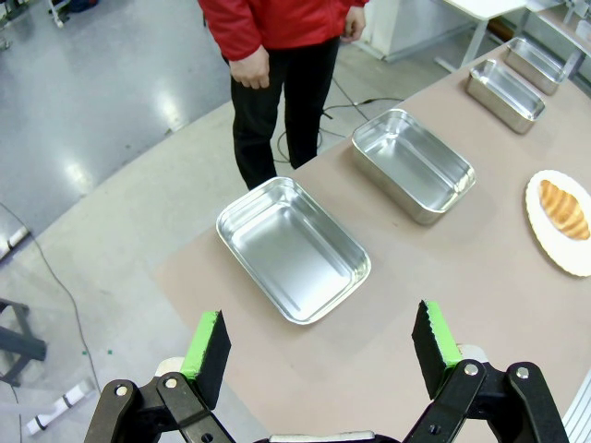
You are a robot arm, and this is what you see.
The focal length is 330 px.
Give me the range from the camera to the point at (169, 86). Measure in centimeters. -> I'd say 194 cm.
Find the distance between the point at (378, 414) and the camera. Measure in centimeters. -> Looks like 36 cm.
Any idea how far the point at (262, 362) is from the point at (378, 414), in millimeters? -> It's about 160 mm.
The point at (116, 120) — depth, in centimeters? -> The depth is 181 cm.
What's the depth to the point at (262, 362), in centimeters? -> Estimated at 39 cm.
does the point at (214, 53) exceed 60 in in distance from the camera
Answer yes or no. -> Yes.
